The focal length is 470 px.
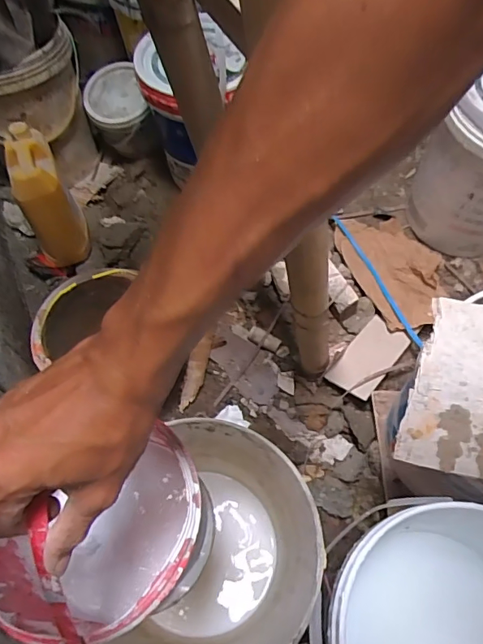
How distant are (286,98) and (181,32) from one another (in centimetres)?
48.9

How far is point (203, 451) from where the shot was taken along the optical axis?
0.767 meters

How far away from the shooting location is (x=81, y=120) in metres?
1.238

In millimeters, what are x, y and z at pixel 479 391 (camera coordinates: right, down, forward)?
(303, 89, 603)

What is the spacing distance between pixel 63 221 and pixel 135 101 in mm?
417

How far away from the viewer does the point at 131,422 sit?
253mm

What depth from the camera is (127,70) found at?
129.7cm

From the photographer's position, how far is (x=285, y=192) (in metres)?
0.198

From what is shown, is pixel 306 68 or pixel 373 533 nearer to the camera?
pixel 306 68

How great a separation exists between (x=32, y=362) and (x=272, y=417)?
0.494 meters

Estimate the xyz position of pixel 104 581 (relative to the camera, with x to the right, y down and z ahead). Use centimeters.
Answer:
(-13.6, 25.8, 46.6)

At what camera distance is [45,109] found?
1.148 m

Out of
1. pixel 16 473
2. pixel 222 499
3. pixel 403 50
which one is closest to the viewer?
pixel 403 50

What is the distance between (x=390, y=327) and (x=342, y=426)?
248mm

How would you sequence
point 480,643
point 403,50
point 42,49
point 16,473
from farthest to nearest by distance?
point 42,49, point 480,643, point 16,473, point 403,50

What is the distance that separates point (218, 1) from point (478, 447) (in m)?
0.587

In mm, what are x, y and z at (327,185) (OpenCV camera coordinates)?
(36, -56, 196)

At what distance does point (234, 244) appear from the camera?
211mm

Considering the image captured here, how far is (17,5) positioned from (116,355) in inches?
43.59

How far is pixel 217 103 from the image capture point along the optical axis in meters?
0.665

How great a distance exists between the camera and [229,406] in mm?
1019

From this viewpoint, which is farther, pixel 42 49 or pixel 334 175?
pixel 42 49
